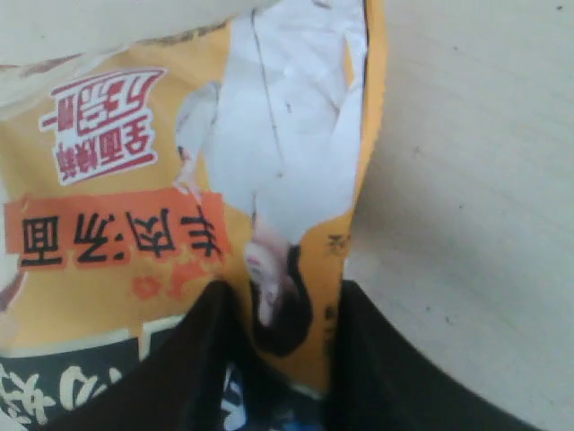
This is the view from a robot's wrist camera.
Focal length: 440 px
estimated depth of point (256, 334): 8.9 cm
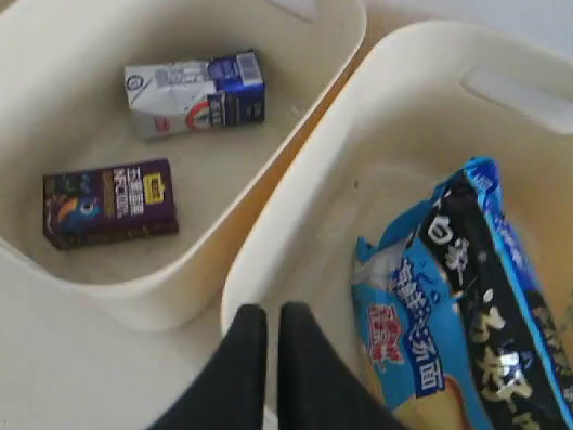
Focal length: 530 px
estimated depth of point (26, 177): 37.9 cm
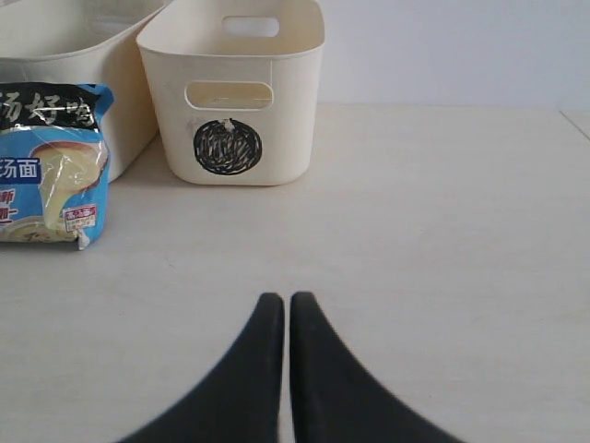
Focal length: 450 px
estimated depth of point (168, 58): 39.4 cm
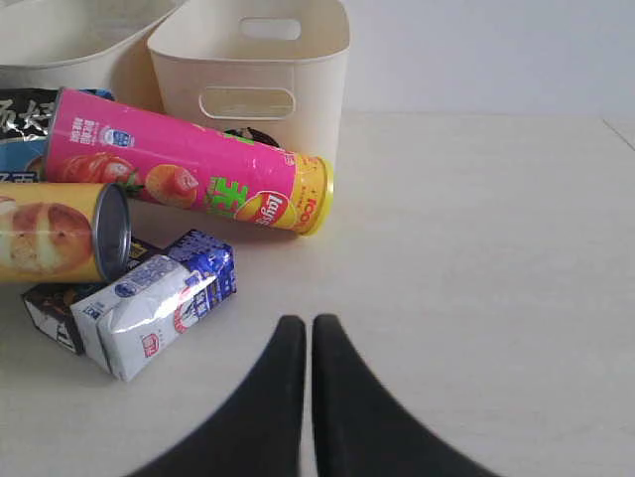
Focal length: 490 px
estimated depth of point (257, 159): 35.3 cm
